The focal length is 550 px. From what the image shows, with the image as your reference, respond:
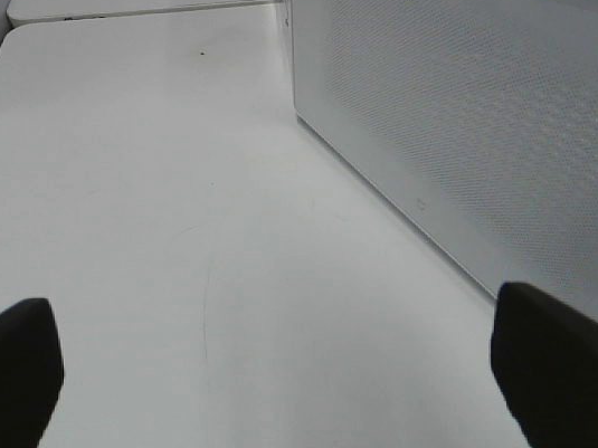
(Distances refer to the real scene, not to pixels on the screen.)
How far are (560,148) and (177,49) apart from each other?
0.468m

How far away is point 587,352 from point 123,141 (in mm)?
505

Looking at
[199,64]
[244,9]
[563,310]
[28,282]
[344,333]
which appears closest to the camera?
[563,310]

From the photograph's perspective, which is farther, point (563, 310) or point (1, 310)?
point (1, 310)

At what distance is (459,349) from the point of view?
1.273 ft

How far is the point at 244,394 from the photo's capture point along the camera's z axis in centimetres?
37.1

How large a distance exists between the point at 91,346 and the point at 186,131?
9.28 inches

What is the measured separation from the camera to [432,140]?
382mm

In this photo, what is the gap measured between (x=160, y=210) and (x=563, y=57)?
32.9 cm

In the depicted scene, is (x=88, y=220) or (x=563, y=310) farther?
(x=88, y=220)

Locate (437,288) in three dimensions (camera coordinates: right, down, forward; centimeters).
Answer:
(10.3, 4.8, 41.9)

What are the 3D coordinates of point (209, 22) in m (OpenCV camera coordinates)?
(-0.110, -0.246, 0.668)

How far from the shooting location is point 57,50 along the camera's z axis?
0.640m

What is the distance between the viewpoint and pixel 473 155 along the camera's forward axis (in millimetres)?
354

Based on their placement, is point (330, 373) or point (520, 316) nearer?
point (520, 316)

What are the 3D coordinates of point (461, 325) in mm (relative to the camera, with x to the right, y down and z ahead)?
(114, 72, 399)

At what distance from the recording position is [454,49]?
0.327m

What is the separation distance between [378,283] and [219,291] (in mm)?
121

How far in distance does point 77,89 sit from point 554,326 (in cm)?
59.1

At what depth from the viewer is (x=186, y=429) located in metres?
0.357

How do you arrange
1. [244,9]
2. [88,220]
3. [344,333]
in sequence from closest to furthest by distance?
[344,333] < [88,220] < [244,9]

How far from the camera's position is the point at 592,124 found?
0.897ft

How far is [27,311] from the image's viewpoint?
0.107 metres
